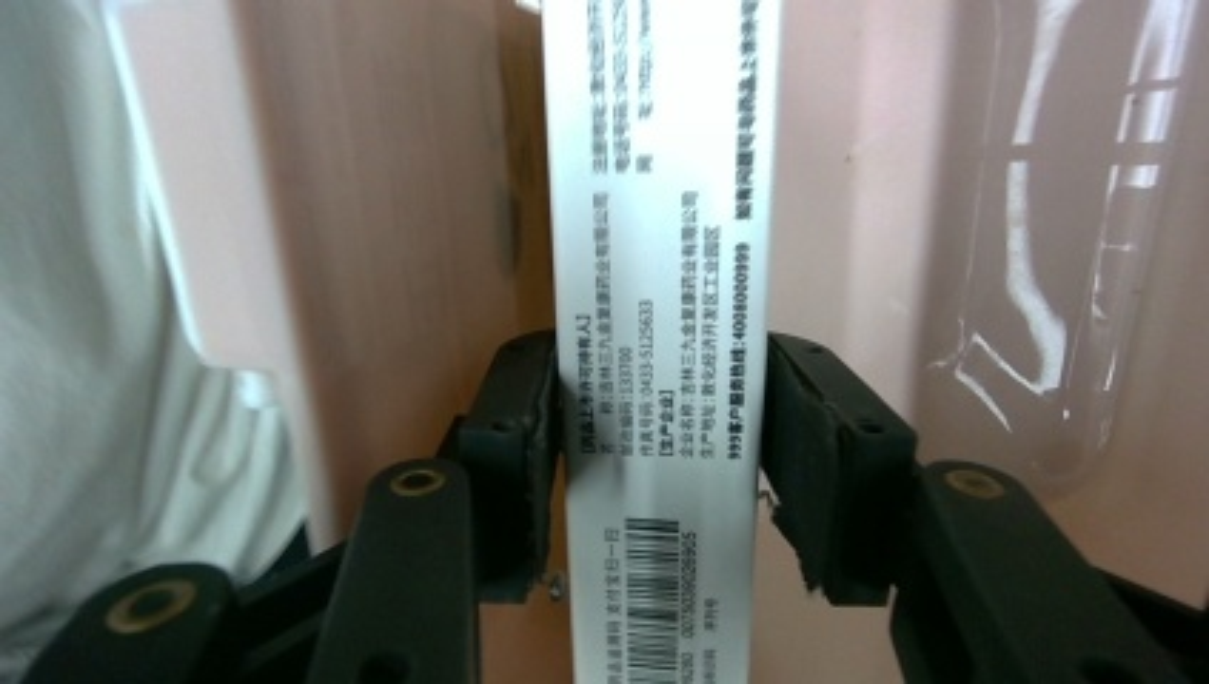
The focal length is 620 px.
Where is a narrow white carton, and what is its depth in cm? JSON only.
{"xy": [660, 64], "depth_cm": 6.5}
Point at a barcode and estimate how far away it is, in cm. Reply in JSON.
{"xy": [651, 534], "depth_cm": 8.2}
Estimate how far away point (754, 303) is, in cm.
7.2
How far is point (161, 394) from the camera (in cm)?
22.8
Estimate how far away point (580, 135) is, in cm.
6.9
